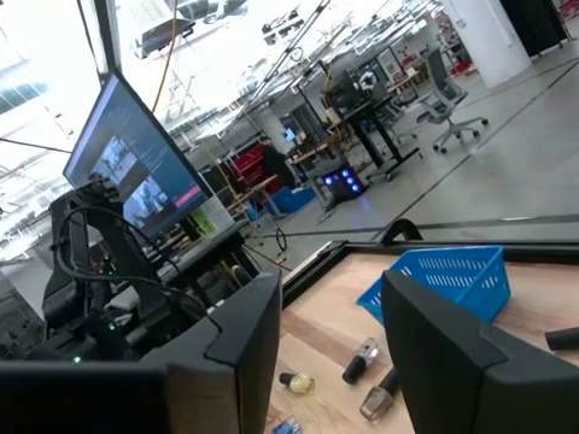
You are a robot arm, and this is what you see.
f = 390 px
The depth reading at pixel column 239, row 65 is 4.25 m.
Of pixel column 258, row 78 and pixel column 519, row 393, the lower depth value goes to pixel column 519, row 393.
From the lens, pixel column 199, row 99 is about 4.24 m away.
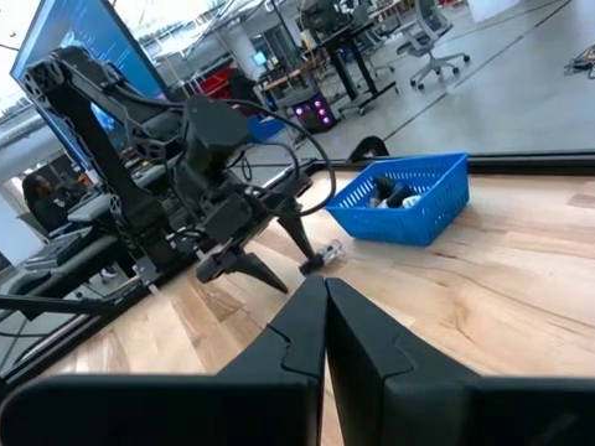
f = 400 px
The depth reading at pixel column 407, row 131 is 3.32 m.
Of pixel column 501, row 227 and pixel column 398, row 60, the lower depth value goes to pixel column 501, row 227.
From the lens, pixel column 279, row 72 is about 4.34 m away.
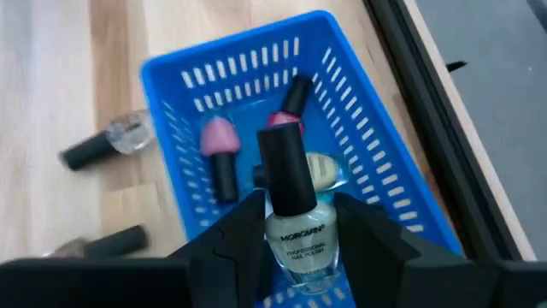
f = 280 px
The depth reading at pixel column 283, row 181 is 0.09 m.
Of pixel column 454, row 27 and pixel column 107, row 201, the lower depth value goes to pixel column 107, row 201.
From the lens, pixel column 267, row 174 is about 0.10 m away.
